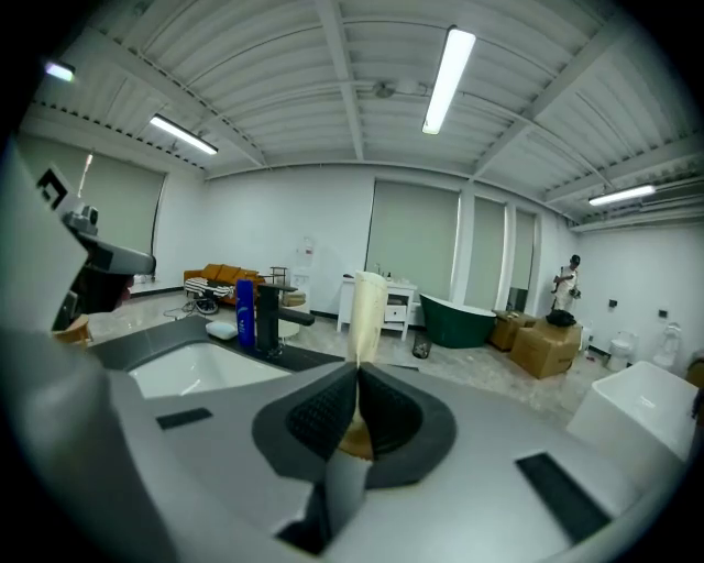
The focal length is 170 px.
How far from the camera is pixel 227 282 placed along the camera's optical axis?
270.1cm

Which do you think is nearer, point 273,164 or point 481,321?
point 481,321

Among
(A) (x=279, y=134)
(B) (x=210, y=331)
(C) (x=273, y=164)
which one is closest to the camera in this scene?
(B) (x=210, y=331)

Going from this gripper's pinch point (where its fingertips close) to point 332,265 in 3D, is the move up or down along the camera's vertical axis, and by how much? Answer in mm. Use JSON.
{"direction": "up", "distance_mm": 306}

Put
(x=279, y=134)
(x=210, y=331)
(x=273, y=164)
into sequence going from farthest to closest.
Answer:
1. (x=273, y=164)
2. (x=279, y=134)
3. (x=210, y=331)

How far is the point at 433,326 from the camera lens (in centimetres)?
226.2

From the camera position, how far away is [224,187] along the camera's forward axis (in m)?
2.994

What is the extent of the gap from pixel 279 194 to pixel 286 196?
168mm

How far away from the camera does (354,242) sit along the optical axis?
2833mm

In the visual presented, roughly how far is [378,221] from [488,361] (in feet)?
8.982

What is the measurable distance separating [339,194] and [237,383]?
304.7cm

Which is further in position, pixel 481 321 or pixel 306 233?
pixel 306 233

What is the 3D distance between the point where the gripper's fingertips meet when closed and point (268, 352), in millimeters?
376

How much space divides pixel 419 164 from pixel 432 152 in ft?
0.981

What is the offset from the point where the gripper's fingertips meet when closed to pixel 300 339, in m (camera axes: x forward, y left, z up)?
(1.866, 0.706, -0.698)

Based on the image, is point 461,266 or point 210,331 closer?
point 210,331

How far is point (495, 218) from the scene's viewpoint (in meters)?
2.537

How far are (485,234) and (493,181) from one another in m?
0.972

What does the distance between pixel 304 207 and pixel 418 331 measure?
9.879 feet

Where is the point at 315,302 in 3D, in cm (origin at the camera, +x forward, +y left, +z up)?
(294.1, 76.4, -41.8)

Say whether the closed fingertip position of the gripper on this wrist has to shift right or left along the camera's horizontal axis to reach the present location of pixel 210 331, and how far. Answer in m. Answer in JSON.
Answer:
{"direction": "left", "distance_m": 0.428}

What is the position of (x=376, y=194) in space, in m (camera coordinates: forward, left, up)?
(2.790, -0.350, 1.551)

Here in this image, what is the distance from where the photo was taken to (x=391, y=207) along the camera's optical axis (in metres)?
2.785

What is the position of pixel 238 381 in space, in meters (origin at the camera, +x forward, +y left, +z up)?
(0.335, 0.308, -0.262)

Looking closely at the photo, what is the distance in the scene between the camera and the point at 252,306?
0.393 metres

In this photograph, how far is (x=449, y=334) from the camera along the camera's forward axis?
83.60 inches

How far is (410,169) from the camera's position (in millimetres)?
2609
